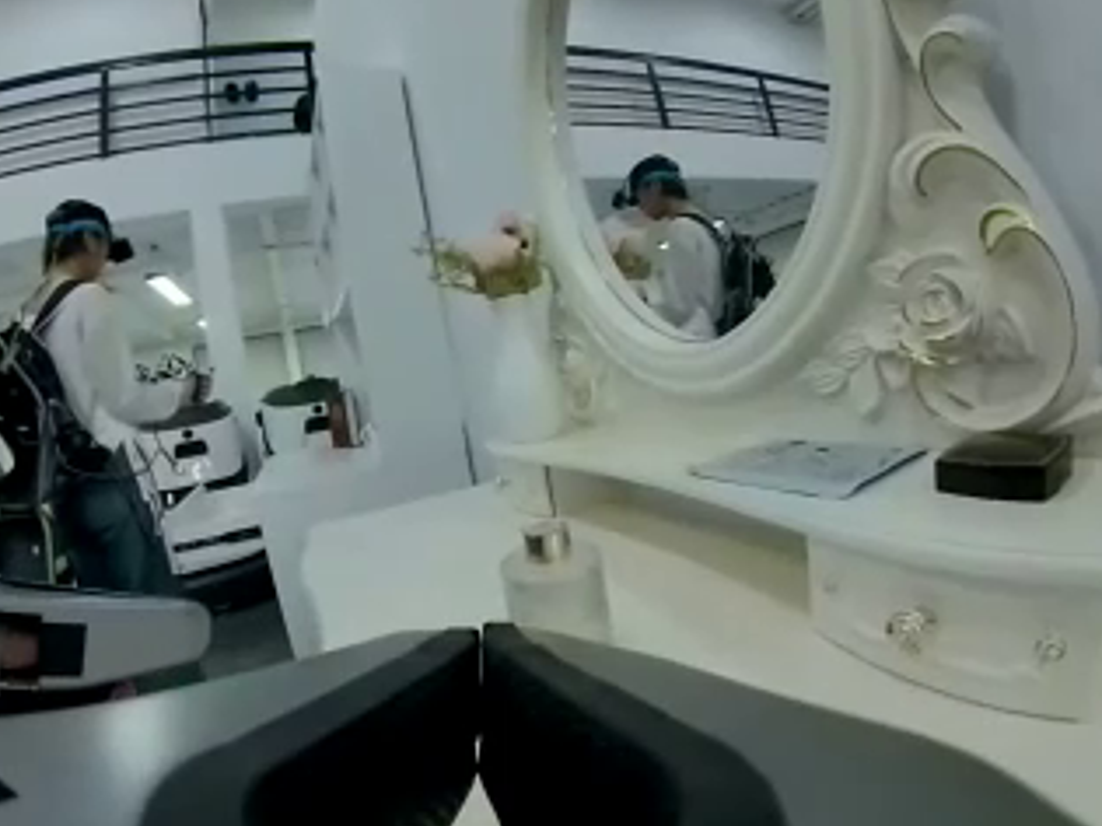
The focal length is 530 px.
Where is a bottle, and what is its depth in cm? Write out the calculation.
Location: (557, 568)
Edges: (506, 587), (603, 578)
Size in the image = √((603 − 506)² + (587 − 578)²) = 97 px
Actual size ≈ 6.0 cm
Depth = focal length × actual size / size in the image = 530 × 6.0 / 97 = 32.8 cm
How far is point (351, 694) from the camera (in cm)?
7.6
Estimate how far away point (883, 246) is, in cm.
30.5
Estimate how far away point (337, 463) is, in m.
1.632
